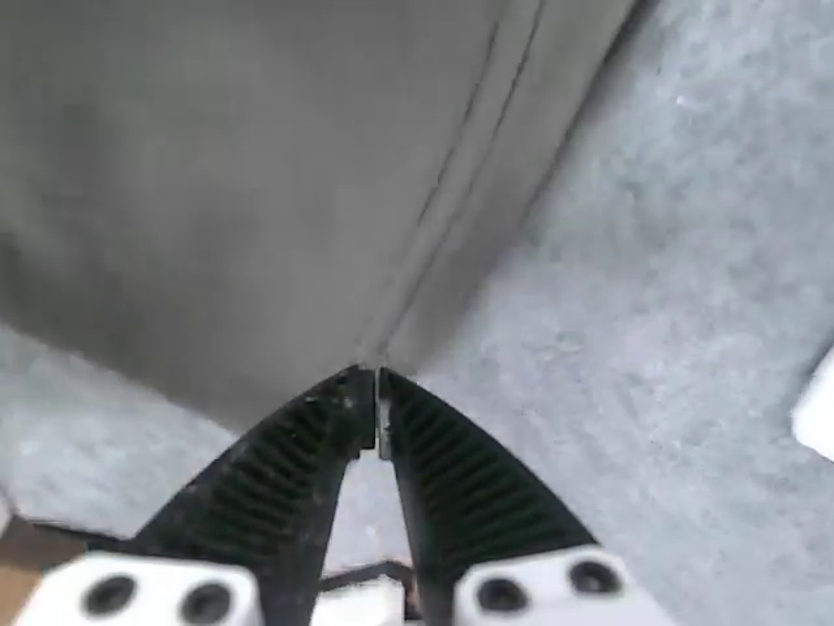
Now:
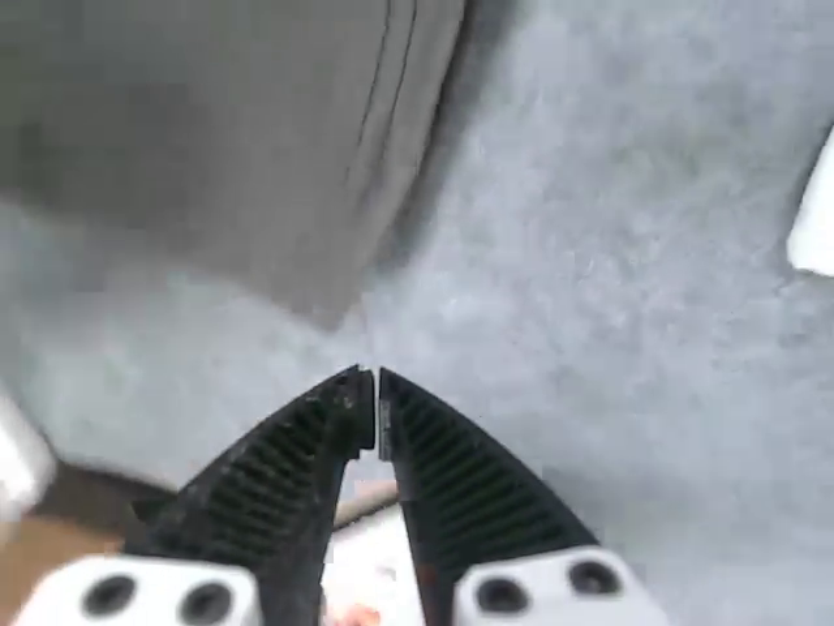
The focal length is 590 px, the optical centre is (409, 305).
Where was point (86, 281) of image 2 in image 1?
[63, 360]
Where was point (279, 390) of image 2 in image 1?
hidden
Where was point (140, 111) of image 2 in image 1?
[137, 211]
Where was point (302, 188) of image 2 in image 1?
[306, 301]
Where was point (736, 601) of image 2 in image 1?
out of view
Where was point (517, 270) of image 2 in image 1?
[520, 396]
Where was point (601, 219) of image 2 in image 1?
[612, 361]
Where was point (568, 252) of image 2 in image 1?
[574, 386]
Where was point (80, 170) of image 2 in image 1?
[64, 258]
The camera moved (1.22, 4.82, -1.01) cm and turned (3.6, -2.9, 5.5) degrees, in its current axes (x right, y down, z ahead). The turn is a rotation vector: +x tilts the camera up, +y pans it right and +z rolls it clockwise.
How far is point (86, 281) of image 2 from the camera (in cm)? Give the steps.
Match in image 1: (63, 360)
Lens distortion: small
Without the rotation = (63, 360) rotated by (-3.6, 2.9, -5.5) degrees = (107, 427)
Disparity in y = 427 - 281 = 146 px
Pixels from centre = 427 - 305 = 122 px
Depth = (focal length * move down - pixels from centre * move ahead) / disparity = (590 * 4.82 - 122 * (-1.01)) / 146 = (2843.8 - (-123.22)) / 146 = 2967.02 / 146 = 20.3 cm
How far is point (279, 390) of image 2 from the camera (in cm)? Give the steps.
Match in image 1: hidden, so can't triangulate
Depth by eye: about 22.6 cm
